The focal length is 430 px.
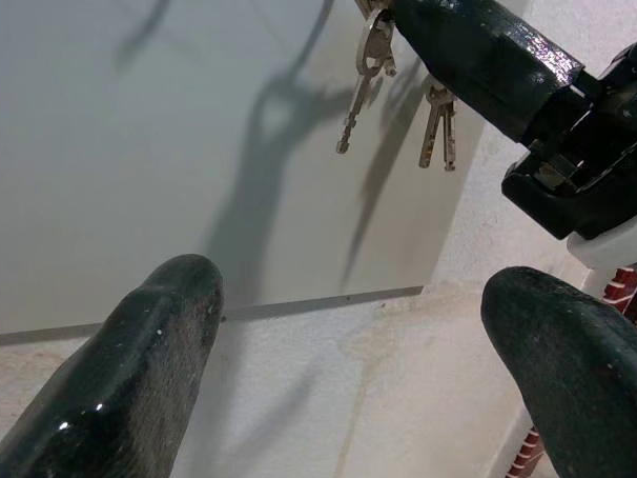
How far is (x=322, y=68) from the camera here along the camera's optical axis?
0.196 meters

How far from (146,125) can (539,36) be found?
0.472 feet

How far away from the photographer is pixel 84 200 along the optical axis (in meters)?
0.169

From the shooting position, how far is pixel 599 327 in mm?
69

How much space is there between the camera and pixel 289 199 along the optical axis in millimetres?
218

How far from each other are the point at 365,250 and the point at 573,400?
0.195 m

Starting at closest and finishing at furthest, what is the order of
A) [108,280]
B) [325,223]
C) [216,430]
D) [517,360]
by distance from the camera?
[517,360] < [108,280] < [325,223] < [216,430]

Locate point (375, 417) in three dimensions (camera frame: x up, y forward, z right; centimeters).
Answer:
(-15.3, 36.4, 4.9)

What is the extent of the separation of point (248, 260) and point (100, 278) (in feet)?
0.227

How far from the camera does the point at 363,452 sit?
37.8 centimetres

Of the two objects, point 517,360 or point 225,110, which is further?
point 225,110

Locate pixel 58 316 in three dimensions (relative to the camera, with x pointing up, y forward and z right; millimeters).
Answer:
(-34, 185, -113)

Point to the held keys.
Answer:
(354, 102)

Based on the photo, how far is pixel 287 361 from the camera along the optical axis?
0.275 metres

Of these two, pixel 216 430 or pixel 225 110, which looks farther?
pixel 216 430

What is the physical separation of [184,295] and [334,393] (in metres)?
0.264

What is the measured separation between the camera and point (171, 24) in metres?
0.159

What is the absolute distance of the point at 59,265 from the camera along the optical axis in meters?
0.176
